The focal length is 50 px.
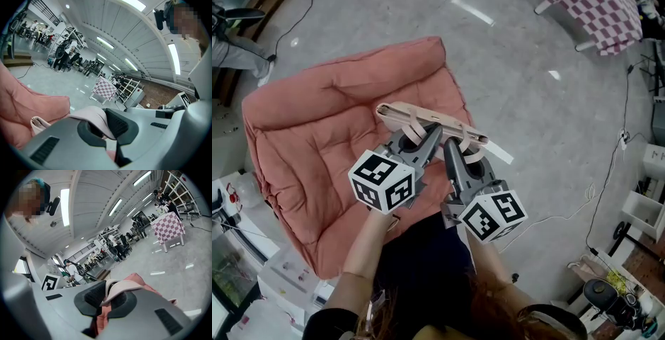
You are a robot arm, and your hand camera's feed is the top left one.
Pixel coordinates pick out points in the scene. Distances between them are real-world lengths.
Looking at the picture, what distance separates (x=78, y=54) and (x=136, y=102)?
461.4 cm

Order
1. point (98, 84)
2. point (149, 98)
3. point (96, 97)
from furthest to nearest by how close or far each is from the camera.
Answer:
1. point (149, 98)
2. point (96, 97)
3. point (98, 84)

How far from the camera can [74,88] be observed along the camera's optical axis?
5.346 ft

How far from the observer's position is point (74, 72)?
2994mm

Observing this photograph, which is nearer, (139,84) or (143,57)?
(143,57)

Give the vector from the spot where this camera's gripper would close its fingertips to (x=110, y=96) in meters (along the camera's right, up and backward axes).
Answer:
(0.165, -0.409, -1.606)

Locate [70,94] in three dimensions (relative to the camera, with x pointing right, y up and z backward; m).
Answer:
(-1.004, -0.316, -1.270)

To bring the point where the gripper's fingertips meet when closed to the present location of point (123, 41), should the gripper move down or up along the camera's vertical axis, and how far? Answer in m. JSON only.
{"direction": "up", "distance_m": 2.320}

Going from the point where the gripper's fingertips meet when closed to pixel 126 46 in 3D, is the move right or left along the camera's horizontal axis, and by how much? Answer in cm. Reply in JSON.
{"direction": "right", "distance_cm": 117.6}

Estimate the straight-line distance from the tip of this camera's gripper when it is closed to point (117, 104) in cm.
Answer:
300.1

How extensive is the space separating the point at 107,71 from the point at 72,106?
4392 millimetres

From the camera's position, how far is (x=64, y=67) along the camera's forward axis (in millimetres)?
2435

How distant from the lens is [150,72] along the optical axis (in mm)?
2938

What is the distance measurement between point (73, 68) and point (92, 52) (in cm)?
243.4

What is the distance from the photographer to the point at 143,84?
3.588m

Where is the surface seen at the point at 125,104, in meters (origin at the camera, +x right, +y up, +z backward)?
(1.432, -1.584, -3.459)

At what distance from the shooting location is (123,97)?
3.510m

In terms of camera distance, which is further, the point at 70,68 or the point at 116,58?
the point at 116,58

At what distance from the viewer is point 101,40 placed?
2.544 m

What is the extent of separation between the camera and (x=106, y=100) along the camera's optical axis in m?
2.347

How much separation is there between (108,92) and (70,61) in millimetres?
2639

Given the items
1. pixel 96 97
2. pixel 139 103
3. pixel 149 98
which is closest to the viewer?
pixel 96 97

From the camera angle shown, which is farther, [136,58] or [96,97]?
[136,58]

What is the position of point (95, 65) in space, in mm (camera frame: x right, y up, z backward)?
(-885, 1473, -4031)

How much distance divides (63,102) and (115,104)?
8.535 feet

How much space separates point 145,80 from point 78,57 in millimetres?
5265

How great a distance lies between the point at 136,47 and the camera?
2.024m
